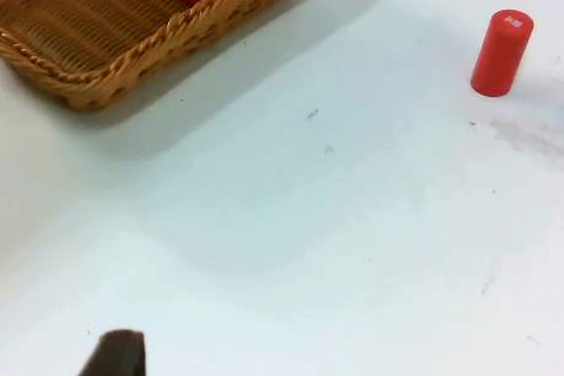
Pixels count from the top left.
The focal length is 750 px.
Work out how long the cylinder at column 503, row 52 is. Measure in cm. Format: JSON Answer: {"estimate_cm": 6.6}
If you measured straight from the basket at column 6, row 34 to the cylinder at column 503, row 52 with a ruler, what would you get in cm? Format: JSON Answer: {"estimate_cm": 35.0}
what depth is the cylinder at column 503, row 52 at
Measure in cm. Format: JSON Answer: {"estimate_cm": 53.1}
